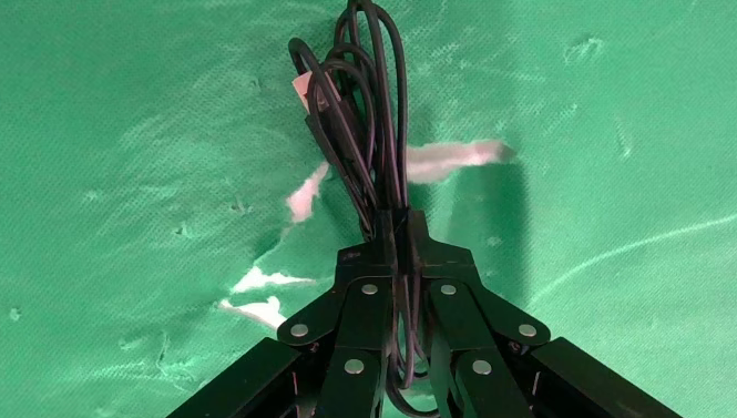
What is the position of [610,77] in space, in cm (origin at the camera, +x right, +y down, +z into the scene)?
(8.2, -4.5, 16.4)

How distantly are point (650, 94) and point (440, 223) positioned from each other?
85mm

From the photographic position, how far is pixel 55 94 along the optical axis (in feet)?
0.45

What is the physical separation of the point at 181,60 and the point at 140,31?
0.043 feet

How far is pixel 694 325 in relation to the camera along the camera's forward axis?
18.8 centimetres

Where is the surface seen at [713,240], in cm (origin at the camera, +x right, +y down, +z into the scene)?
(13.1, 1.2, 18.1)

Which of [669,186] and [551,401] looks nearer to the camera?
[551,401]

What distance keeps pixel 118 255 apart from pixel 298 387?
8.6 cm

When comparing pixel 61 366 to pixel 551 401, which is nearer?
pixel 551 401

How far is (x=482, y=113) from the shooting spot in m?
0.16

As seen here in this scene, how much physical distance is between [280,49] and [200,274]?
0.243ft

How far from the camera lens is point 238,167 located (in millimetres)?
150

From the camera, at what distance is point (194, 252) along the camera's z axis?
15.2 centimetres

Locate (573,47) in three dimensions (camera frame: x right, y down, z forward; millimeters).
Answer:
(68, -53, 160)

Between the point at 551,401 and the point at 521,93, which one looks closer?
the point at 551,401

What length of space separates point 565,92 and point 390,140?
66 mm

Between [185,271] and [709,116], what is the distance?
18.8 cm

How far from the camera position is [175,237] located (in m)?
0.15

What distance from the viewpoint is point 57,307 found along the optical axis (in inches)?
5.82

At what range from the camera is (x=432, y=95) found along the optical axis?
0.512 ft

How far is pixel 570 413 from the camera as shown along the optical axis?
0.09 metres
